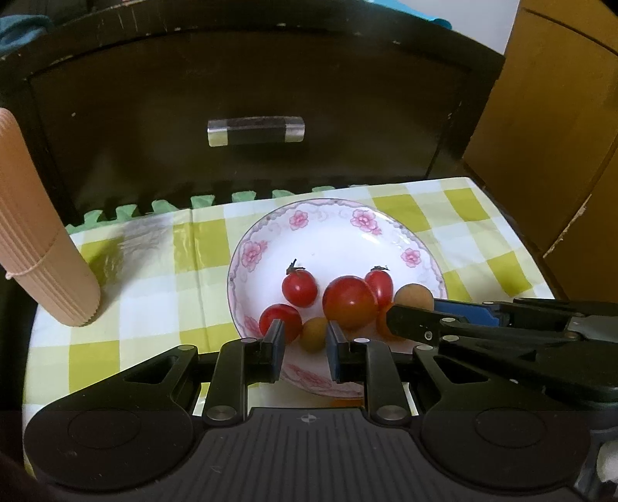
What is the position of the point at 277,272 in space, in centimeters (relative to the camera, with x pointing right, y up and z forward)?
(-2.6, -0.9, 24.6)

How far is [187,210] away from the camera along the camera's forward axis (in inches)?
11.02

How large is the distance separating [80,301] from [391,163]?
0.35 meters

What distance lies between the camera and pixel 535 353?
0.07 m

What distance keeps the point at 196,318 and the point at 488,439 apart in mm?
219

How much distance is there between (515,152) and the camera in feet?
2.02

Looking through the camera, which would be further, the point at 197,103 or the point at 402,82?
the point at 402,82

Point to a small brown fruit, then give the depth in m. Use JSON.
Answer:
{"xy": [313, 338], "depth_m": 0.200}

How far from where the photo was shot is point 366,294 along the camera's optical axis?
206 millimetres

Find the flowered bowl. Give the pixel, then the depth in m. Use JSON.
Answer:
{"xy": [327, 239], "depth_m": 0.274}

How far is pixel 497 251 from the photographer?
30.4 centimetres

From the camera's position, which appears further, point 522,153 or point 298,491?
point 522,153

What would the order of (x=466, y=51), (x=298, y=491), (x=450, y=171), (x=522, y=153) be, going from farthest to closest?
(x=522, y=153) > (x=450, y=171) > (x=466, y=51) > (x=298, y=491)

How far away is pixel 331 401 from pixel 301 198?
0.676 feet

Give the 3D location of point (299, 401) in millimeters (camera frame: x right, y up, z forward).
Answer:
(-7, -103, 195)

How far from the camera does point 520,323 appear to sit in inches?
5.07

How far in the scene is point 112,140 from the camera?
213 millimetres

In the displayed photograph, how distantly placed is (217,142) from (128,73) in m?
0.11

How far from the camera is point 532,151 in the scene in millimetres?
557
